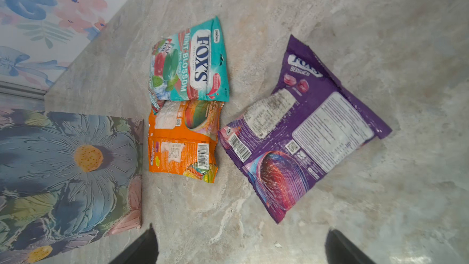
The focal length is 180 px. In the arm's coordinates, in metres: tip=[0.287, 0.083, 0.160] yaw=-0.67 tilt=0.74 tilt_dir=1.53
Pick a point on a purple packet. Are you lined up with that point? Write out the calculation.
Purple packet: pixel (294, 134)
Where the gripper would land if lowered vertically: (292, 196)
Offset right in the picture ≈ 0.007 m
Offset up in the picture ≈ 0.063 m
Picture right, in the arm's axes = (cos(yaw), sin(yaw)) = (cos(-0.67), sin(-0.67)) = (0.784, -0.621)
Picture up, in the arm's axes = (-sin(yaw), cos(yaw)) = (0.621, 0.784)
Move = offset right × picture right + offset up × picture up = 0.007 × (0.784, -0.621) + 0.063 × (0.621, 0.784) = (0.045, 0.045) m
Target = tip + move = (0.287, 0.083) + (0.045, 0.045) = (0.332, 0.128) m
Length of the move = √(0.045² + 0.045²) = 0.064 m
Lined up (within 0.02 m)? 0.064 ≥ 0.02, so no
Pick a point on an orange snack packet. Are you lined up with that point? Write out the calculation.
Orange snack packet: pixel (184, 125)
Where the gripper would land if lowered vertically: (292, 196)
Offset right in the picture ≈ -0.159 m
Offset up in the picture ≈ 0.087 m
Picture right, in the arm's axes = (cos(yaw), sin(yaw)) = (cos(-0.67), sin(-0.67)) = (0.784, -0.621)
Picture up, in the arm's axes = (-sin(yaw), cos(yaw)) = (0.621, 0.784)
Move = offset right × picture right + offset up × picture up = -0.159 × (0.784, -0.621) + 0.087 × (0.621, 0.784) = (-0.071, 0.167) m
Target = tip + move = (0.287, 0.083) + (-0.071, 0.167) = (0.216, 0.250) m
Length of the move = √((-0.071)² + 0.167²) = 0.181 m
Lined up (within 0.02 m)? 0.181 ≥ 0.02, so no
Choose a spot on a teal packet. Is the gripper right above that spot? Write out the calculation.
Teal packet: pixel (189, 71)
Where the gripper would land if lowered vertically: (292, 196)
Offset right in the picture ≈ -0.146 m
Offset up in the picture ≈ 0.163 m
Picture right, in the arm's axes = (cos(yaw), sin(yaw)) = (cos(-0.67), sin(-0.67)) = (0.784, -0.621)
Picture up, in the arm's axes = (-sin(yaw), cos(yaw)) = (0.621, 0.784)
Move = offset right × picture right + offset up × picture up = -0.146 × (0.784, -0.621) + 0.163 × (0.621, 0.784) = (-0.013, 0.218) m
Target = tip + move = (0.287, 0.083) + (-0.013, 0.218) = (0.274, 0.301) m
Length of the move = √((-0.013)² + 0.218²) = 0.218 m
Lined up (within 0.02 m)? 0.218 ≥ 0.02, so no
